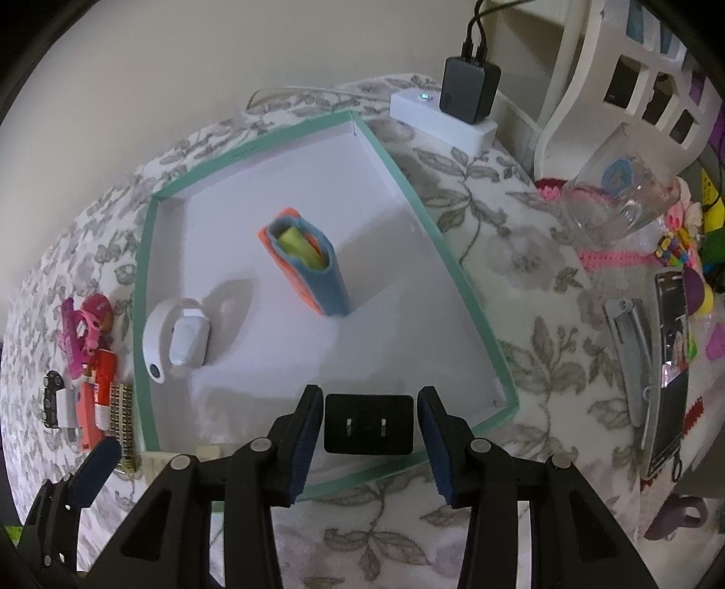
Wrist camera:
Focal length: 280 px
Q: How much extra depth does the point at [496, 118] have over the point at [323, 227]? Report lengths in inches.
A: Relative to the camera, the point at [496, 118] is deeper than the point at [323, 227] by 3.7 in.
Q: Does the gap between the lens and the point at [575, 224] exceed 3.7 in? (Y/N)
A: Y
Q: How distant is the point at [496, 118] from the point at [425, 240]? Report lengths in inches.
A: The point at [425, 240] and the point at [496, 118] sit about 11.8 in from each other.
Q: Judging from the image, how far is the point at [191, 389] from the point at [323, 227]? Report lengths in inches.
A: The point at [323, 227] lies at a distance from the point at [191, 389] of about 6.2 in.
